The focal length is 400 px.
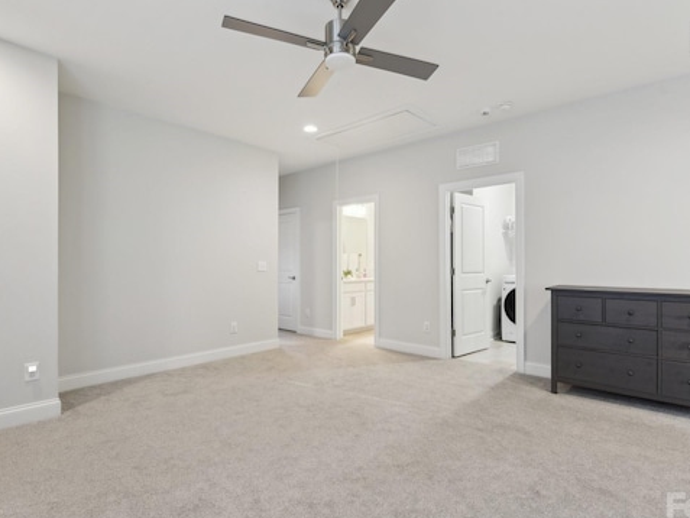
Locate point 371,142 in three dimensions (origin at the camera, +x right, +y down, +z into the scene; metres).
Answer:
(0.32, -1.41, 4.87)

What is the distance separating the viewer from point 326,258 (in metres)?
5.98

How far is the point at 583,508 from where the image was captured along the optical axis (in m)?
1.72

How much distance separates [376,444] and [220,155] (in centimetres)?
366

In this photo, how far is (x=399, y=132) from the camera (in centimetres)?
451

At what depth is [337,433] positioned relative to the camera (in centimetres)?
255

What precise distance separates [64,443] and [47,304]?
101 centimetres

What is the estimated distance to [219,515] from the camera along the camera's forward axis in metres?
1.72

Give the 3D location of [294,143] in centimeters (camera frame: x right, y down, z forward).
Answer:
(-62, -140, 493)

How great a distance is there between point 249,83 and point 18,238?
2.02m

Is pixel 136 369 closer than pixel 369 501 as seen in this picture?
No

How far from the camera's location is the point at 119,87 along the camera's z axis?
3.44 metres

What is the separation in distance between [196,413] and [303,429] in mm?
880

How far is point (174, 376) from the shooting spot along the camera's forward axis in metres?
3.90

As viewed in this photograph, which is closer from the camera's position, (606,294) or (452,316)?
(606,294)

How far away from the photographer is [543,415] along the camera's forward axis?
2810 mm

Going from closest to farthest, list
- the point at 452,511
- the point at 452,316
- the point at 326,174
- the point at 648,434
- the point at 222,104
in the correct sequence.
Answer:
the point at 452,511, the point at 648,434, the point at 222,104, the point at 452,316, the point at 326,174

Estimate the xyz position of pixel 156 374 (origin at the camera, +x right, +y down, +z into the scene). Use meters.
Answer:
(-1.89, 1.16, 4.01)

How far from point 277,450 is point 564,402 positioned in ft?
7.42

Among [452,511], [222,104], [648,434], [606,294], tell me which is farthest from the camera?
[222,104]

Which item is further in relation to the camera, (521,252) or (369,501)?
(521,252)

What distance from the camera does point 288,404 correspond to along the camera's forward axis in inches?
122

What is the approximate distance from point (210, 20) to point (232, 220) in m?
2.55
